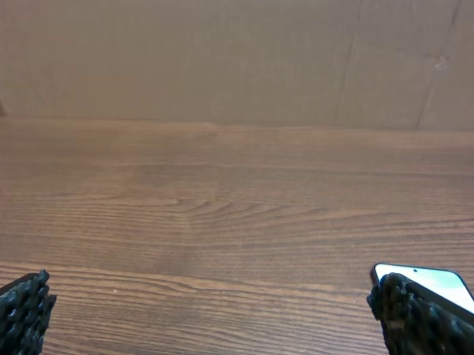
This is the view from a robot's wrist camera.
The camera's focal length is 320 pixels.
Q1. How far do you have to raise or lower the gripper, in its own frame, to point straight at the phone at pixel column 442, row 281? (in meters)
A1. down by 0.137

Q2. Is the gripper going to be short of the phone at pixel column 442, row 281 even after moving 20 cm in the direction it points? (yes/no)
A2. no

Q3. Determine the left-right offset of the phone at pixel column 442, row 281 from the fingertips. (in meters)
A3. right by 0.216

